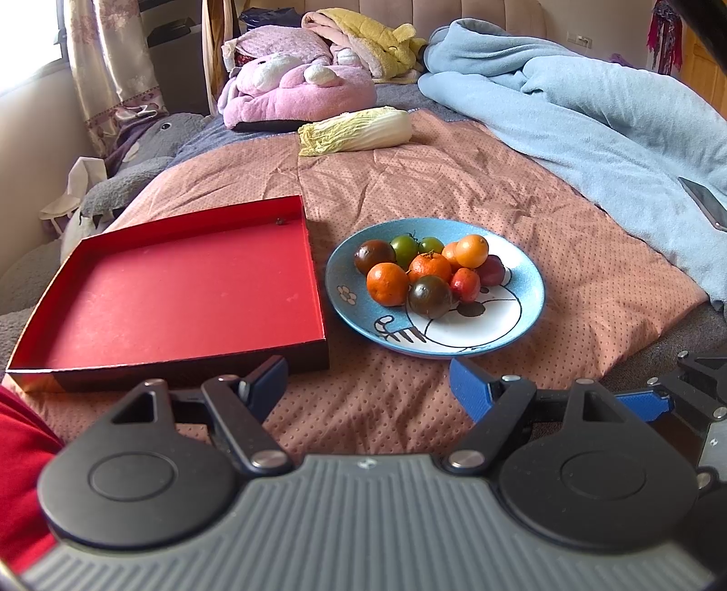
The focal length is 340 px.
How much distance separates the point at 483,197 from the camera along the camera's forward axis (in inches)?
18.05

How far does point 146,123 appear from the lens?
1.141 meters

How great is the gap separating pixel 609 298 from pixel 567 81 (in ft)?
1.593

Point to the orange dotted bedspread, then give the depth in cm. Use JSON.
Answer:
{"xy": [455, 182], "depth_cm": 48.7}

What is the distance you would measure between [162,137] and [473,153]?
48.61 inches

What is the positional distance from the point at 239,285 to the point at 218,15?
1468mm

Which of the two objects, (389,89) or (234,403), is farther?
(389,89)

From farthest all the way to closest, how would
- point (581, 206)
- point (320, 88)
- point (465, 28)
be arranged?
point (465, 28), point (320, 88), point (581, 206)

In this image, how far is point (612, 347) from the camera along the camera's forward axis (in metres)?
0.247

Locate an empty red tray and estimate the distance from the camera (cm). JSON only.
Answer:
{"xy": [182, 291], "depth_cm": 32.2}

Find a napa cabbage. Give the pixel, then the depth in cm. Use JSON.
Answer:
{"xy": [359, 132], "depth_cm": 57.1}

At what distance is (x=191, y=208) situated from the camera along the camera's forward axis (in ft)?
1.504

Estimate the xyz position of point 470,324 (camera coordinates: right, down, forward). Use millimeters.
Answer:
(91, 40, 292)

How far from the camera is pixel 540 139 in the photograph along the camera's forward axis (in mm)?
508

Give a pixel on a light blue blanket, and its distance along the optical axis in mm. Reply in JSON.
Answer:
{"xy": [591, 123], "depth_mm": 461}

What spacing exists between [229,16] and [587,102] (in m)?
1.460

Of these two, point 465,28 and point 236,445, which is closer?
point 236,445

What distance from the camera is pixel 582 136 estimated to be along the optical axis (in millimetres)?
459

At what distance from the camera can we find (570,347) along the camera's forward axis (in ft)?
0.839

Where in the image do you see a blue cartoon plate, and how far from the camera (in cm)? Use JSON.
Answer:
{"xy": [523, 296], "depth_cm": 30.3}

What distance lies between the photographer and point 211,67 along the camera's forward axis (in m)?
1.158

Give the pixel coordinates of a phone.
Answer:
[704, 202]

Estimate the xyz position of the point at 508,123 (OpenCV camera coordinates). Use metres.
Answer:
(0.269, -0.303, 0.564)
